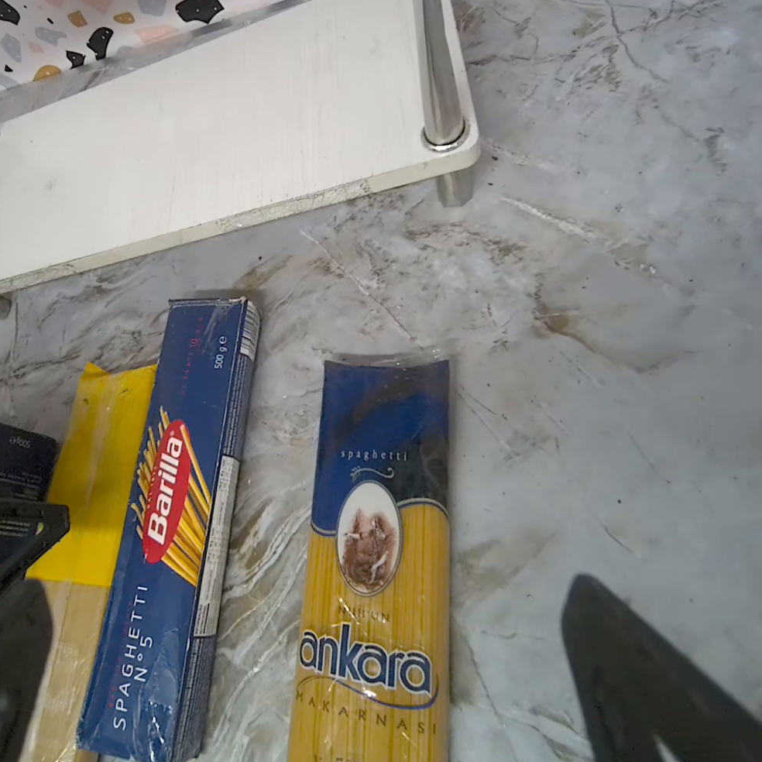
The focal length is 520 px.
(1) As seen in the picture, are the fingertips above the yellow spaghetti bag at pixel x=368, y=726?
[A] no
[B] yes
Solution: [B]
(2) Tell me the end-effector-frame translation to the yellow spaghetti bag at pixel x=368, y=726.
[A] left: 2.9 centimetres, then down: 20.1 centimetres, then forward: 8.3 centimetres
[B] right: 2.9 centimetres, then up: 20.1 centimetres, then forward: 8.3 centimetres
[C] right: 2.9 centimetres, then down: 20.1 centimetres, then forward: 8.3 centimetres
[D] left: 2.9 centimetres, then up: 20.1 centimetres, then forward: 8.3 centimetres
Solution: [C]
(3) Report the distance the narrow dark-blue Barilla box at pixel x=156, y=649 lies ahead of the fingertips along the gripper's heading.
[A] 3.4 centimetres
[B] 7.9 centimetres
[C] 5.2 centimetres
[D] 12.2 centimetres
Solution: [D]
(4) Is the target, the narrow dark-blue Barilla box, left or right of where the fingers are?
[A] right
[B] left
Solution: [B]
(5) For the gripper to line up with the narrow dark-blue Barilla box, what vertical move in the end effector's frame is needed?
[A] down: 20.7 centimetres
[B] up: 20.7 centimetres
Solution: [A]
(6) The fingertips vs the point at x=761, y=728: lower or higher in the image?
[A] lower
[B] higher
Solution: [B]
